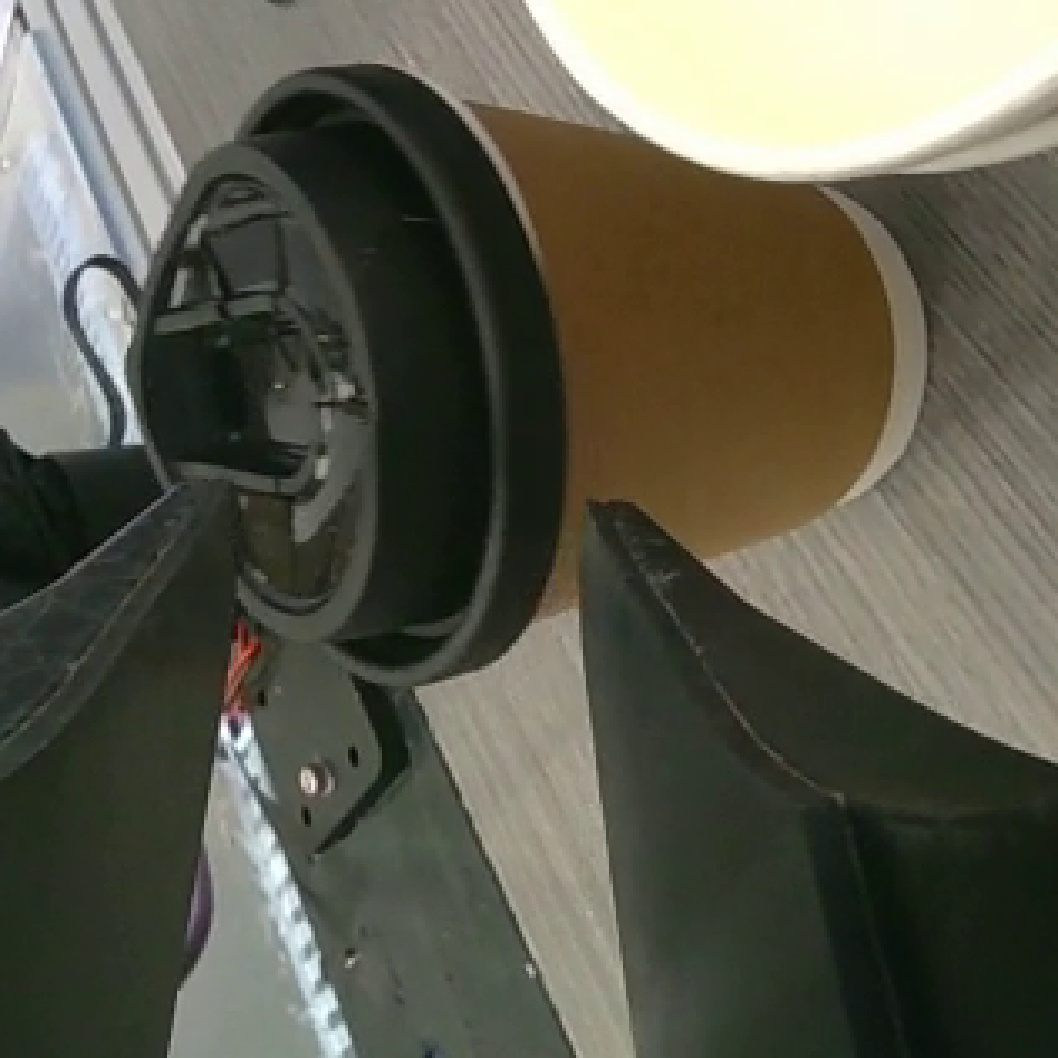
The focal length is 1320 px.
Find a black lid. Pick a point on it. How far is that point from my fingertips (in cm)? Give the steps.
Where the fingertips would meet: at (402, 532), depth ≈ 14.9 cm
Black lid: at (343, 356), depth ≈ 16.7 cm
Forward = object depth - fingertip depth = 16.7 - 14.9 = 1.8 cm
Right of the fingertips ≈ -0.8 cm
Down from the fingertips ≈ -2.0 cm
Distance = √(forward² + right² + down²) = √(1.8² + (-0.8)² + (-2.0)²) = 2.8 cm
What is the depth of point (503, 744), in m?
0.325
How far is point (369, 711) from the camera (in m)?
0.362
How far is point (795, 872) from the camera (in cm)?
6.7
